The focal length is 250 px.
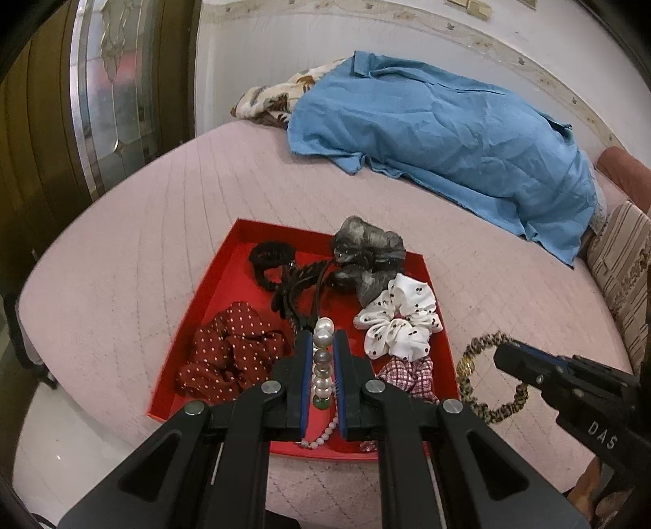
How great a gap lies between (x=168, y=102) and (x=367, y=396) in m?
1.152

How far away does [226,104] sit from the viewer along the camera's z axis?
88.3 centimetres

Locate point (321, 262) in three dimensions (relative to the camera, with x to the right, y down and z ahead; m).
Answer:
(-0.002, -0.011, 0.251)

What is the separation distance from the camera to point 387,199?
18.55 inches

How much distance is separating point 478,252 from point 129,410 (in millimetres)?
551

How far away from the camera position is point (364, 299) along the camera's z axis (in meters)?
0.223

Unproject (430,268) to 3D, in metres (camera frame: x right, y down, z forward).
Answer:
(0.157, -0.006, 0.341)

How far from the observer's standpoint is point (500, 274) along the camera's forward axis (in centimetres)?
37.0

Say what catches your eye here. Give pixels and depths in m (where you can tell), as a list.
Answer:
- grey scrunchie (366, 252): 0.258 m
- striped cushion (623, 276)
- white cherry-print scrunchie (401, 321): 0.212 m
- dark red dotted scrunchie (232, 354): 0.170 m
- leopard-print hair tie (488, 378)
- pearl bracelet (322, 366)

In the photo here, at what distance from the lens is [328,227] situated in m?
0.360

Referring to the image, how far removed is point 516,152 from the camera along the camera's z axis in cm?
44.6

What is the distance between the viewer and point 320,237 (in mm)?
291

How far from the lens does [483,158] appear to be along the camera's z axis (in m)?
0.486

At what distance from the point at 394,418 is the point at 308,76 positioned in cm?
88.4

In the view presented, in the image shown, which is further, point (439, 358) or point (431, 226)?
point (431, 226)

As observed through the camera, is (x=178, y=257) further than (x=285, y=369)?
Yes

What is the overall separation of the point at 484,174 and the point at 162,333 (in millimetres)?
716

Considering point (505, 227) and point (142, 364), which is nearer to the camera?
point (142, 364)
